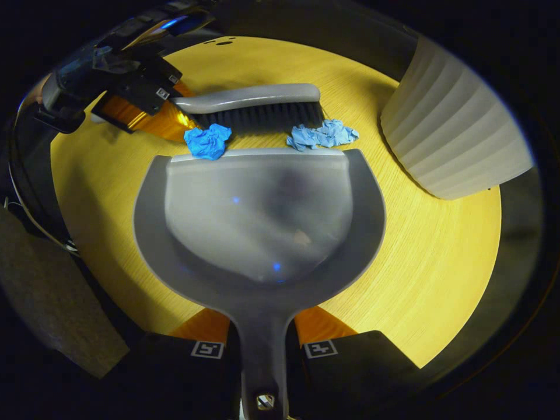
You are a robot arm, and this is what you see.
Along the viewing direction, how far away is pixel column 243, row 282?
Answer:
approx. 15.4 centimetres
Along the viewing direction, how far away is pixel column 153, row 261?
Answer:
approx. 11.3 centimetres
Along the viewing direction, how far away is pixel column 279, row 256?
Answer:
approx. 16.9 centimetres
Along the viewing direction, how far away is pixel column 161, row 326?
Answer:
approx. 17.0 centimetres
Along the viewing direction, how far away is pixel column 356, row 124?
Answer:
approx. 26.2 centimetres
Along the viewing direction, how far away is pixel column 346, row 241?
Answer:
approx. 17.1 centimetres
